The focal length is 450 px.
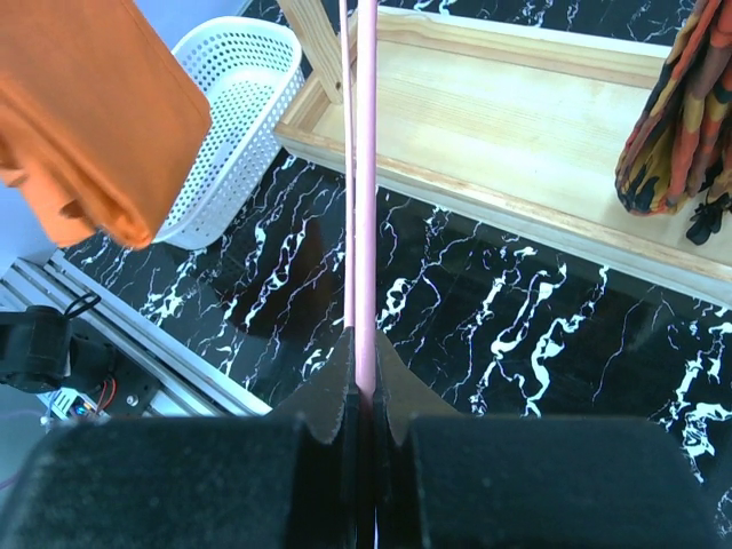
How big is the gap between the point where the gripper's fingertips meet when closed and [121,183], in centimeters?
32.1

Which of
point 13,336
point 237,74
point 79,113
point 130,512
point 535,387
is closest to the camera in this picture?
point 130,512

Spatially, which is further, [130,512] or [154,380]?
[154,380]

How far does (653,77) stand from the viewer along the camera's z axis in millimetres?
490

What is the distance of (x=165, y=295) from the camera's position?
0.62m

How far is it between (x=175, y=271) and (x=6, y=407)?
30.8 cm

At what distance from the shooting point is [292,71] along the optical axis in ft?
1.91

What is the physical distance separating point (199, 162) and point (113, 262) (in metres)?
0.20

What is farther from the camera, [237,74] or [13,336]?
[237,74]

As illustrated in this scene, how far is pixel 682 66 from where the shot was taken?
255 mm

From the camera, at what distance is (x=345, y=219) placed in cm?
57.6

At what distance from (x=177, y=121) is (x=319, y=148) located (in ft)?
0.63

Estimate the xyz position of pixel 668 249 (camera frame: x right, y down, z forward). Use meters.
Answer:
(0.267, -0.026, 0.397)

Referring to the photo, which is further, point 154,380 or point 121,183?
point 154,380

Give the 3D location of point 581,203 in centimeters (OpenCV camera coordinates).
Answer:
(22.9, -8.3, 48.4)

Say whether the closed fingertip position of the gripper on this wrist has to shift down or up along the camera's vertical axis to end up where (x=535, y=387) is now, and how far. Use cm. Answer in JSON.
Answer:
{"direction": "down", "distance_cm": 8.6}

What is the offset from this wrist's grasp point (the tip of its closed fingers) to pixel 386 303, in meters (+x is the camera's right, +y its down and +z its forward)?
(0.020, 0.009, 0.367)

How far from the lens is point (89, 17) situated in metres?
0.35

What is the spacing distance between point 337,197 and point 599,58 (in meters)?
0.35

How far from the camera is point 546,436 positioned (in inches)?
1.29

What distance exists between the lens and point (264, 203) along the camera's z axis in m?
0.63

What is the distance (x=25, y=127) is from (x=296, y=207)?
323mm

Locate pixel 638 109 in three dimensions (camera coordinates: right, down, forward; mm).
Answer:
(304, -193, 502)

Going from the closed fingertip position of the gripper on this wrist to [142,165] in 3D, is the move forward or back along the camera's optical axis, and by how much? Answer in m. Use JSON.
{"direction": "forward", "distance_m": 0.245}

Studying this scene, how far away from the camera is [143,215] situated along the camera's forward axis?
1.267 ft

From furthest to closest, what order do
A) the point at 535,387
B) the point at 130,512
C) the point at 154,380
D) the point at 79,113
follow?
the point at 154,380 > the point at 535,387 > the point at 79,113 > the point at 130,512

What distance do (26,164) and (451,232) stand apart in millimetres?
403
